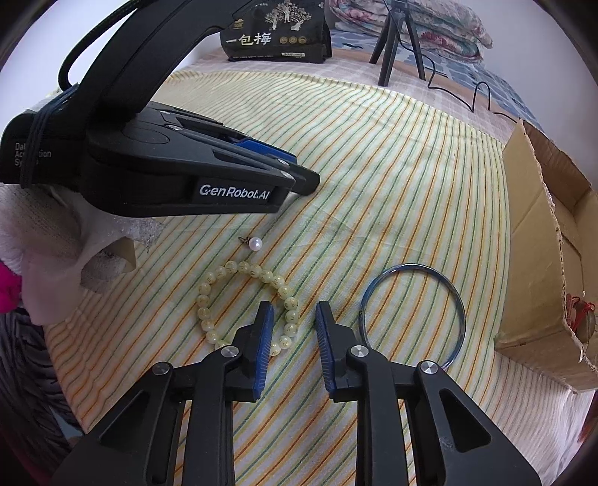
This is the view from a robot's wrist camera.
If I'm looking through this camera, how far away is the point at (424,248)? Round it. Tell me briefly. 0.13 m.
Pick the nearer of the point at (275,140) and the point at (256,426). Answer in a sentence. Pretty sure it's the point at (256,426).
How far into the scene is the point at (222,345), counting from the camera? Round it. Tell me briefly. Around 0.11 m.
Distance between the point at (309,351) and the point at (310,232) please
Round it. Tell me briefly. approx 0.07 m
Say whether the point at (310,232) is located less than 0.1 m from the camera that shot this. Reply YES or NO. NO
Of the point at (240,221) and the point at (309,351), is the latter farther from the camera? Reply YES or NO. NO
